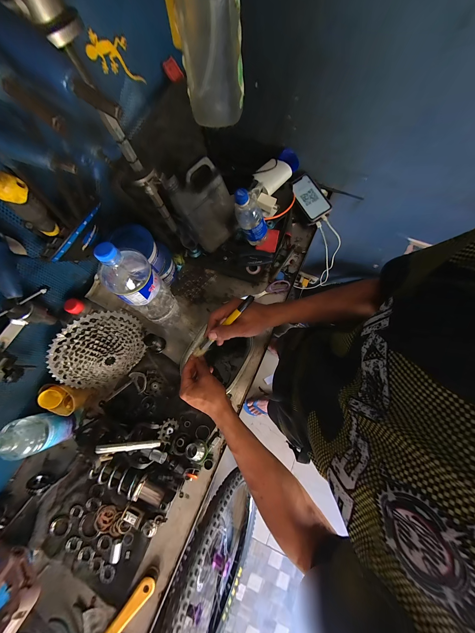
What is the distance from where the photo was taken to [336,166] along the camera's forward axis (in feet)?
2.502

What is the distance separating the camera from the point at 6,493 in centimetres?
49.7

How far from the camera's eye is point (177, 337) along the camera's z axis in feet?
2.026

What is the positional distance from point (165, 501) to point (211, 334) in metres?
0.378

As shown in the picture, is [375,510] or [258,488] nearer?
[375,510]

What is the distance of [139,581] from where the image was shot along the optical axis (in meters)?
0.451

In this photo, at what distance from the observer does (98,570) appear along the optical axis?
460 mm

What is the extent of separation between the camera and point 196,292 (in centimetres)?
63.8

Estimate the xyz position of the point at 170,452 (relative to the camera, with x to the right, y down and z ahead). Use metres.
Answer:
(-0.157, 0.319, 0.507)

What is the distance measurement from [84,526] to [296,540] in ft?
1.585

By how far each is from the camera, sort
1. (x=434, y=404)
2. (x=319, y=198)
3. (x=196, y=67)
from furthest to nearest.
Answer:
(x=319, y=198) > (x=196, y=67) > (x=434, y=404)

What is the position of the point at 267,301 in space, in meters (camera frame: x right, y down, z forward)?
(0.089, -0.045, 0.655)

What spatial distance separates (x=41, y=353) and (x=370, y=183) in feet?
3.062

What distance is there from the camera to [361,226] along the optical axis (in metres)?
0.786

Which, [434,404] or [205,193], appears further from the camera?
[205,193]

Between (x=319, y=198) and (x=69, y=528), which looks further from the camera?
(x=319, y=198)

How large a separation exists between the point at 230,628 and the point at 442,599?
1.621m

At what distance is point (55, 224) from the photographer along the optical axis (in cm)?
32.4

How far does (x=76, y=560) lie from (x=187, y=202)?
82.0 centimetres

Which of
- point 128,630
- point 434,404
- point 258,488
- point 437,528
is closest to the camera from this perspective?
point 437,528

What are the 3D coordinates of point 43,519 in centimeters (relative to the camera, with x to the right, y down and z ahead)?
(-42.9, 44.9, 47.9)

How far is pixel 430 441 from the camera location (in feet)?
0.566

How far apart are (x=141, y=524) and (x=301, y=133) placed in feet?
3.517
